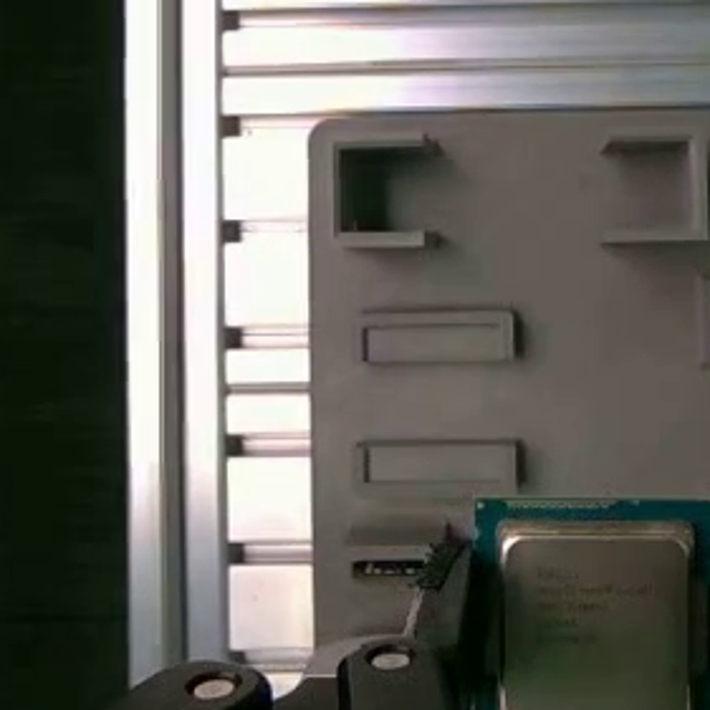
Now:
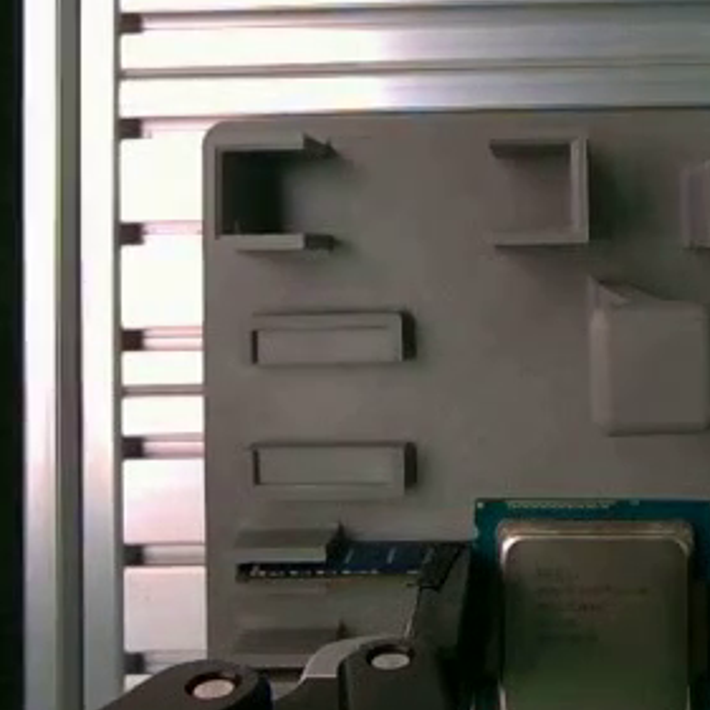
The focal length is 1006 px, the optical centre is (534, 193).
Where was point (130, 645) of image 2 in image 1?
[235, 643]
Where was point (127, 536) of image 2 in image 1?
[231, 535]
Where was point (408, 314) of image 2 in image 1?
[516, 312]
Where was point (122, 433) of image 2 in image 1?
[226, 431]
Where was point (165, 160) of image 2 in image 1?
[266, 158]
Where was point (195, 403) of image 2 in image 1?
[301, 401]
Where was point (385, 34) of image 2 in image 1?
[488, 31]
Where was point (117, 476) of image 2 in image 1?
[221, 474]
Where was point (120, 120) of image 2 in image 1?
[222, 117]
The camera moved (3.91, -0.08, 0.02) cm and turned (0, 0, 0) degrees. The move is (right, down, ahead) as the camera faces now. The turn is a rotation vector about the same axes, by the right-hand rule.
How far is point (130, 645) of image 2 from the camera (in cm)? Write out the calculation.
In image 1: (235, 643)
Lens distortion: small
Without the rotation = (235, 643) rotated by (0, 0, 0) degrees = (235, 643)
Shift in x = 235 - 130 = 105 px
Pixels from centre = 235 - 534 = -299 px
Depth = (focal length · move right - pixels from centre · move ahead) / shift = (1006 · 3.91 - (-299) · 0.02) / 105 = (3933.46 - (-5.98)) / 105 = 3939.44 / 105 = 37.5 cm
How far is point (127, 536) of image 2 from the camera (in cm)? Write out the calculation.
In image 1: (231, 535)
Lens distortion: small
Without the rotation = (231, 535) rotated by (0, 0, 0) degrees = (231, 535)
Shift in x = 231 - 127 = 104 px
Pixels from centre = 231 - 534 = -303 px
Depth = (focal length · move right - pixels from centre · move ahead) / shift = (1006 · 3.91 - (-303) · 0.02) / 104 = (3933.46 - (-6.06)) / 104 = 3939.52 / 104 = 37.9 cm
